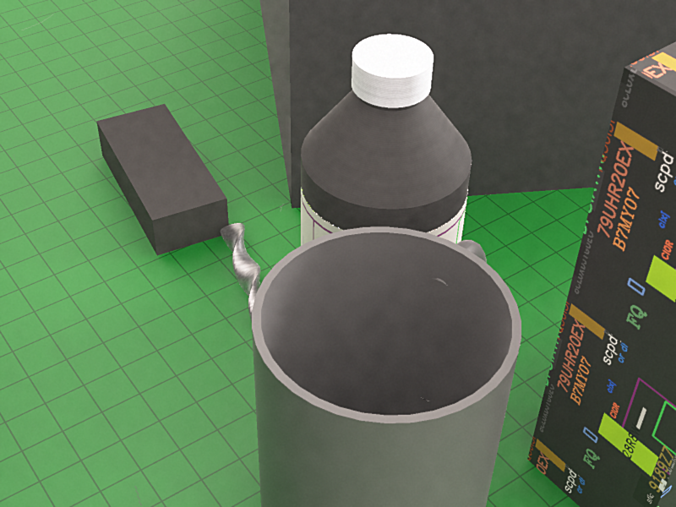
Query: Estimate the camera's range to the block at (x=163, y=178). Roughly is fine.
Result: 21 inches.
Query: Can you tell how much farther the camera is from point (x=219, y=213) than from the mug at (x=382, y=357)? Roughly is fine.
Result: 4 inches.
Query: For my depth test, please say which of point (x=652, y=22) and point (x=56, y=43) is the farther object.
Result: Point (x=56, y=43).
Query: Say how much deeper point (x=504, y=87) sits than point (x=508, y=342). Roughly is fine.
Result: 7 inches.
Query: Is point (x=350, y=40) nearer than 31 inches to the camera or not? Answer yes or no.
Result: Yes.
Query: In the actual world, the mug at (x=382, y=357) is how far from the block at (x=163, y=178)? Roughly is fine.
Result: 7 inches.
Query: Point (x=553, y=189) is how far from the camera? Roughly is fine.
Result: 22 inches.
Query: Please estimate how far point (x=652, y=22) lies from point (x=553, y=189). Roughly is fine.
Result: 4 inches.
